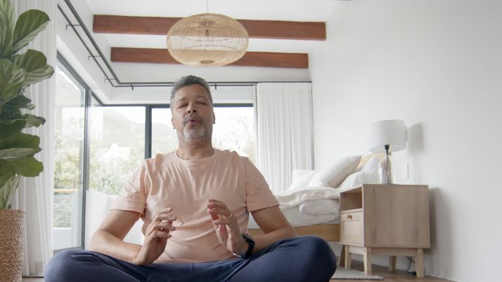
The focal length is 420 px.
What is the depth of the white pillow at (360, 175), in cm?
363.1
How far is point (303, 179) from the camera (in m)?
4.762
